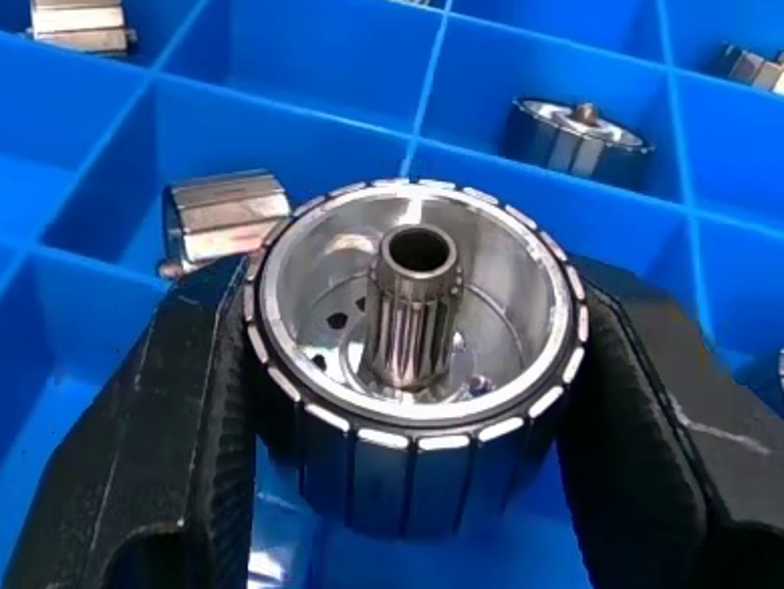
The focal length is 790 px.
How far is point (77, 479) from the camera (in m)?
0.062
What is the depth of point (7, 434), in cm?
13.0
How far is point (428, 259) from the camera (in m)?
0.080
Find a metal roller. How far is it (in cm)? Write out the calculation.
Pixel: (418, 323)
Edges: (398, 181), (446, 534)
Apparent size = √((446 − 398)² + (534 − 181)²) = 356 px
Physical size ≈ 3.7 cm
Distance = focal length × physical size ÷ apparent size = 790 × 3.7 ÷ 356 = 8.2 cm
